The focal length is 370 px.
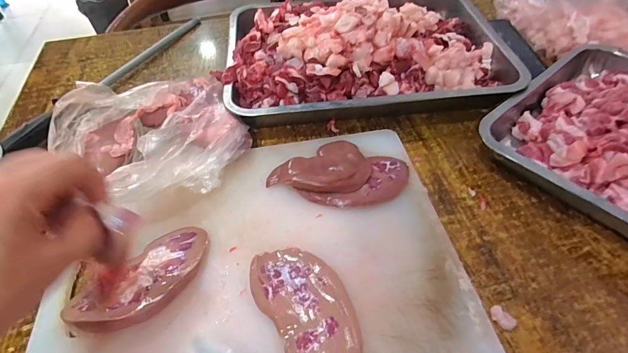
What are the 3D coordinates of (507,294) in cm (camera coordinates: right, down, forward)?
(17.4, 10.6, 34.4)

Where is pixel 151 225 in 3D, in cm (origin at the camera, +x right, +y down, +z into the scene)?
(-16.9, 5.0, 37.0)

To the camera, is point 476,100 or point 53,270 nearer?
point 53,270

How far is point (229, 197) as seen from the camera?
403 mm

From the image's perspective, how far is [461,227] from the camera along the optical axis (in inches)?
15.40

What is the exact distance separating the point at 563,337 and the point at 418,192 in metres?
0.17

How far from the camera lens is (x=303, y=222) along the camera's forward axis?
0.38 metres

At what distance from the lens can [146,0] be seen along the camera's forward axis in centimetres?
81.2

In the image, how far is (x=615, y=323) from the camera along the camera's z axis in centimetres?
32.9

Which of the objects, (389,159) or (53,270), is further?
(389,159)

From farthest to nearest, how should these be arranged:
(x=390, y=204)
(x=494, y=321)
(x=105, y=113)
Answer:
(x=105, y=113) > (x=390, y=204) > (x=494, y=321)

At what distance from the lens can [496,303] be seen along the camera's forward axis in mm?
340

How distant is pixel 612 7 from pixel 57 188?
2.295 ft

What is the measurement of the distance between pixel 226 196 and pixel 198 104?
138 mm

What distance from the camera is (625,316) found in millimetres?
334

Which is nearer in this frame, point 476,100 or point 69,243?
point 69,243

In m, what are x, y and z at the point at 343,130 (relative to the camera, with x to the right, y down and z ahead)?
(0.037, -0.061, 0.486)

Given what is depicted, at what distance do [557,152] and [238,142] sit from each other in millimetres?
345

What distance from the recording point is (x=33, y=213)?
0.18 meters

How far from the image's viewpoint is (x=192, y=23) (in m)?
0.67

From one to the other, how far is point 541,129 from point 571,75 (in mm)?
137

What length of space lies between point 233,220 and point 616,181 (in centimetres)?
37.6

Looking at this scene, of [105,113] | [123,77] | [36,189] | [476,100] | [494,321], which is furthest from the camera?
[123,77]
